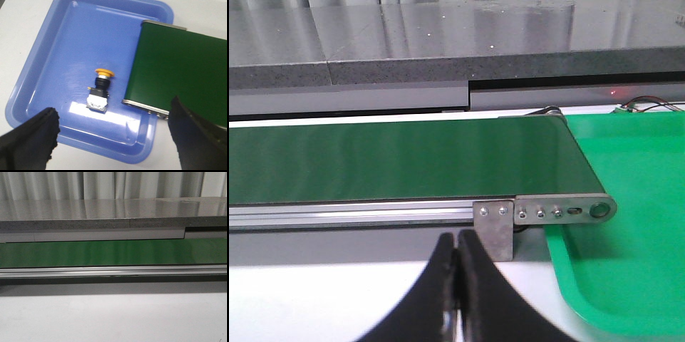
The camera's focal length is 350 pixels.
Relative to where the hand is now, is the green tray @ 628,214 left or right? right
how far in front of the tool tip is the green tray @ 628,214, along the approach
Measure in cm. ~22.0 cm
